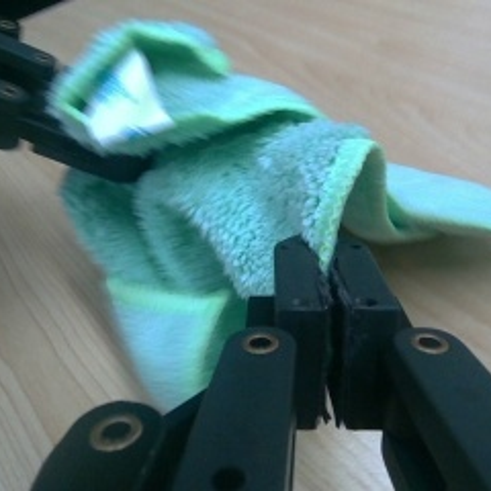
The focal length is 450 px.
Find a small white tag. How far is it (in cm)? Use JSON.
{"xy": [125, 111], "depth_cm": 12.9}
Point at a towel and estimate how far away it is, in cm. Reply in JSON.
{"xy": [266, 172], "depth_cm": 12.6}
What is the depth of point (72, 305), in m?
0.200
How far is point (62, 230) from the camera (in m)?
0.233
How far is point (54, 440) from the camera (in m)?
0.161
